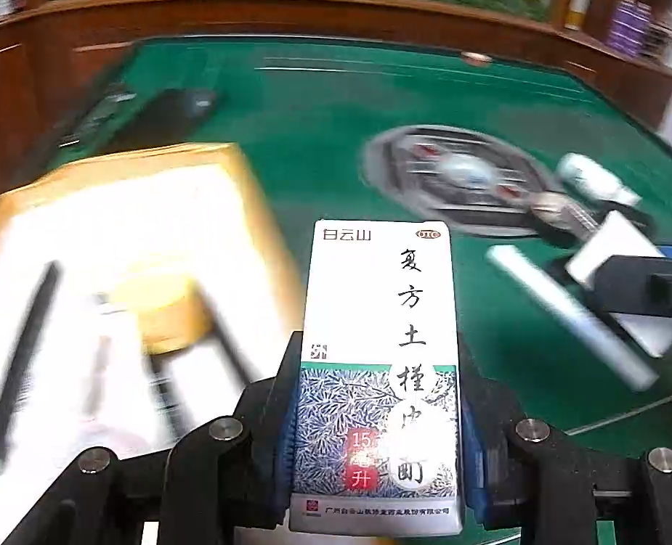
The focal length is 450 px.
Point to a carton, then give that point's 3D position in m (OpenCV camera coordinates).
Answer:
(378, 373), at (0.009, 0.023, 0.098)

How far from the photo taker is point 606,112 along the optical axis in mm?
606

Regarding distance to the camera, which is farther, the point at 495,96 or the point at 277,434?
the point at 495,96

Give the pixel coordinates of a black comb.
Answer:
(22, 358)

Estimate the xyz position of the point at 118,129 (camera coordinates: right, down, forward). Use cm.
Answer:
(-21.4, -13.2, 38.0)

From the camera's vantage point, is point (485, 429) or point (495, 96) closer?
point (485, 429)

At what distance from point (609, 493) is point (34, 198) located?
1.235 feet

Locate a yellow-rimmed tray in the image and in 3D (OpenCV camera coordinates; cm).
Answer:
[244, 191], at (-6.5, -5.6, 30.6)

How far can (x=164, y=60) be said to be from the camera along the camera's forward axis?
53.2 centimetres

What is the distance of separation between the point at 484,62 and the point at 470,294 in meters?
0.554

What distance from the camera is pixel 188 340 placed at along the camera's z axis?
213mm

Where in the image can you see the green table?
[527, 104]

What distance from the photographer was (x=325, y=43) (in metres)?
0.638

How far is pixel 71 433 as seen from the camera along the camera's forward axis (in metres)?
0.166

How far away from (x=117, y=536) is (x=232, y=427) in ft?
0.104

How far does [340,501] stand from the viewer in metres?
0.084

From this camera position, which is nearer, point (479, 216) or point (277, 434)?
point (277, 434)

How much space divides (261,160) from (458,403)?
0.315m

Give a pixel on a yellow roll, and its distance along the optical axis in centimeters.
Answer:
(164, 308), 22.7 centimeters

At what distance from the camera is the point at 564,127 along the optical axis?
1.703 ft

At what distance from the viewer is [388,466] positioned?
8.7cm

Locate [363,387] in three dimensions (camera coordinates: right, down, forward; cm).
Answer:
(0.6, 2.6, 9.7)
